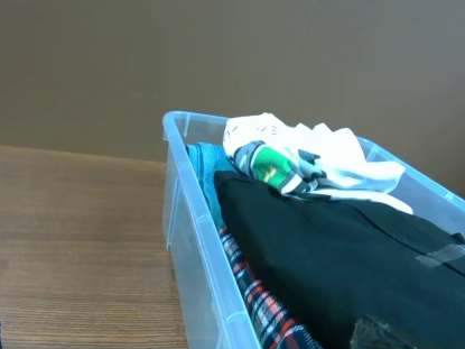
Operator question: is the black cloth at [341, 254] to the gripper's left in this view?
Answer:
No
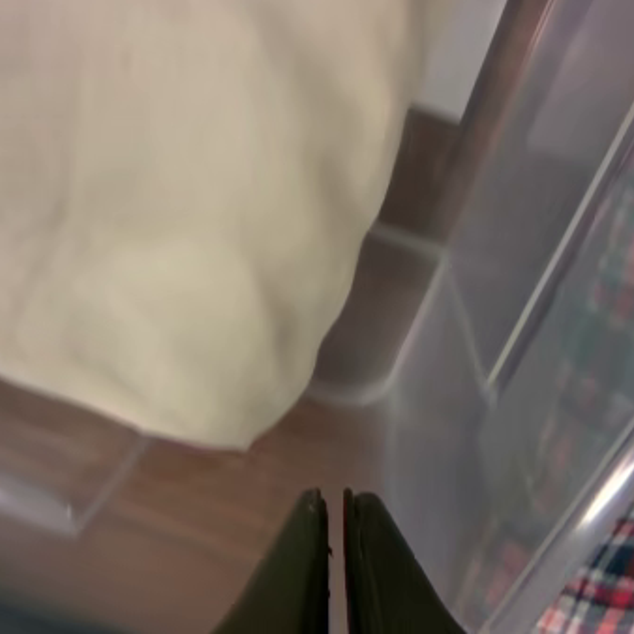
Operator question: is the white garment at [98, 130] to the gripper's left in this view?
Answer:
Yes
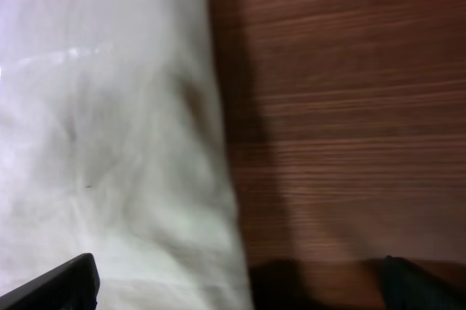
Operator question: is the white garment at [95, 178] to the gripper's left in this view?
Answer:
Yes
